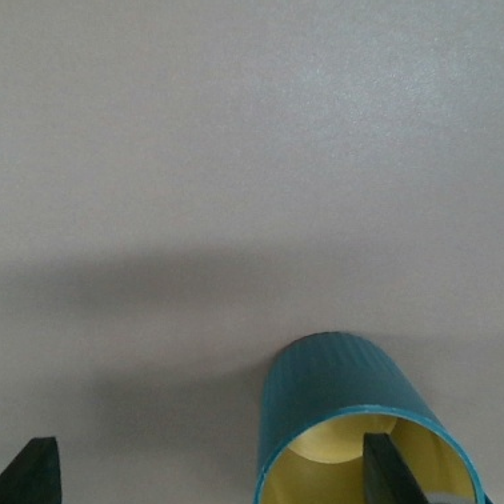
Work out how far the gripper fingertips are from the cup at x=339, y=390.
The cup at x=339, y=390 sits 0.053 meters from the gripper's fingertips.
